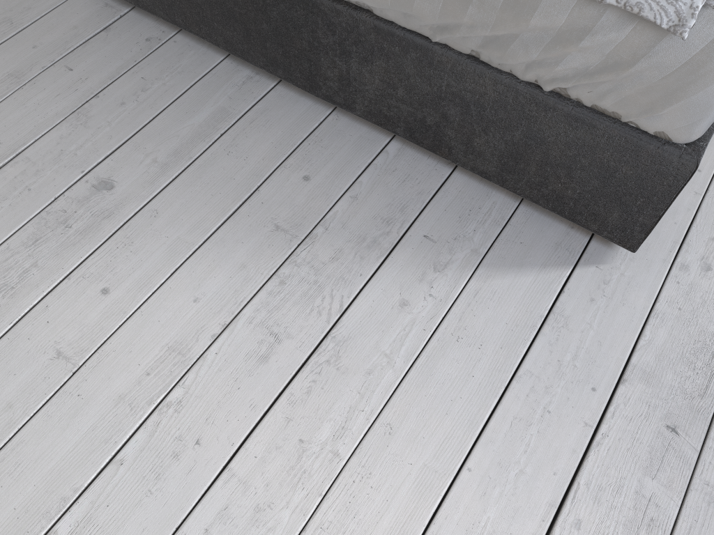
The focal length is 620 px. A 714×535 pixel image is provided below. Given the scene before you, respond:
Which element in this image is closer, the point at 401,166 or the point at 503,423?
the point at 503,423

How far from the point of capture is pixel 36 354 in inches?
46.7

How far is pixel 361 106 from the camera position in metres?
1.46

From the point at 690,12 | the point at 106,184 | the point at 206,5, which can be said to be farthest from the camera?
the point at 206,5

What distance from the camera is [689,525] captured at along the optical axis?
1.05m

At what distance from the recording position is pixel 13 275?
128 cm

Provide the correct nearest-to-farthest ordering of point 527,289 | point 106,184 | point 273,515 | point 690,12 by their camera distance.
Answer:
point 690,12
point 273,515
point 527,289
point 106,184

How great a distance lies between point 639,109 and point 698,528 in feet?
2.37

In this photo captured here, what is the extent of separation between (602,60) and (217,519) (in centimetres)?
101

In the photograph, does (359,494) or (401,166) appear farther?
(401,166)

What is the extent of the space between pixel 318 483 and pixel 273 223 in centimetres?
57

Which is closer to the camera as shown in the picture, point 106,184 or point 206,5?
point 106,184

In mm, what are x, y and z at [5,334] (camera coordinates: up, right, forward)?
(-136, -686, 1208)

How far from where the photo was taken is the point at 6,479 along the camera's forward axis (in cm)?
106

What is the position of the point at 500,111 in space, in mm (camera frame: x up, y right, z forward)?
(308, 287, 1234)

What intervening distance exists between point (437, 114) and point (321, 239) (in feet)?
1.22

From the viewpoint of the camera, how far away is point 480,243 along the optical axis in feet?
4.44

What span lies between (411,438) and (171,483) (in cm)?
43

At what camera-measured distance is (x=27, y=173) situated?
1.43m

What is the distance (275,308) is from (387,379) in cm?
27

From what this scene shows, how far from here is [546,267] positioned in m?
1.32

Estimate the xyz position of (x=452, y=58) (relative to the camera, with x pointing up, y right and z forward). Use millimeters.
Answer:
(405, 188, 1210)

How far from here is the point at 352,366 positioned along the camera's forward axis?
3.90ft
